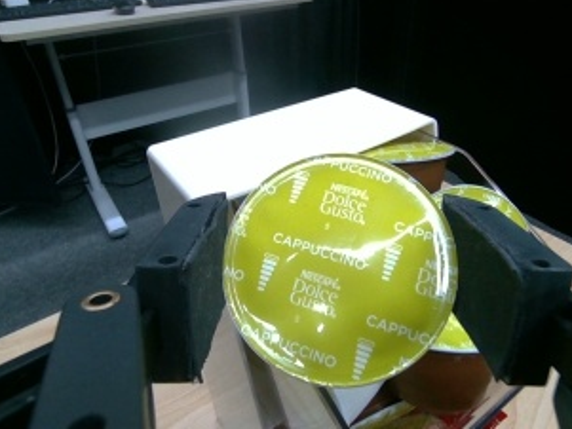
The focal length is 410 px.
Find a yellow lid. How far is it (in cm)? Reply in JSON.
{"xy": [341, 264], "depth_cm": 8.6}
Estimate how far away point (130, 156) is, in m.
1.963
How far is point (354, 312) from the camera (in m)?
0.084
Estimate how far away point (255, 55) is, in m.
1.837
